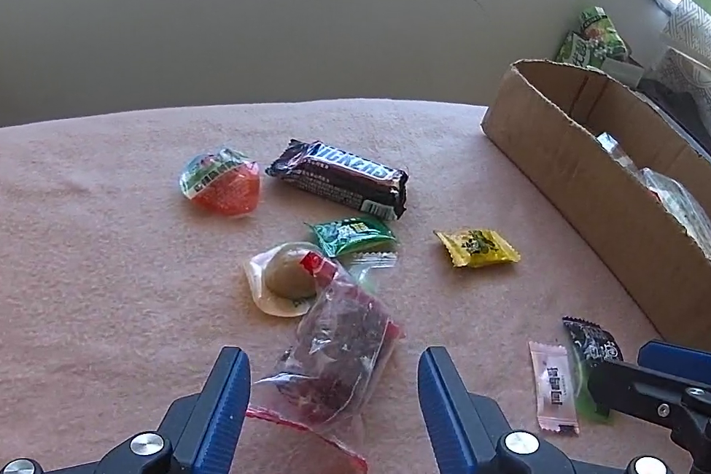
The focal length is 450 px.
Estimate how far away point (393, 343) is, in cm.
18.3
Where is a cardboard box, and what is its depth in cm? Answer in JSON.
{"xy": [547, 114], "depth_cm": 25.8}
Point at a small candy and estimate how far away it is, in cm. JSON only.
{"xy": [361, 233], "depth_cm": 22.1}
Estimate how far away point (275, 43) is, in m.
0.640
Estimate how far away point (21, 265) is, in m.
0.172
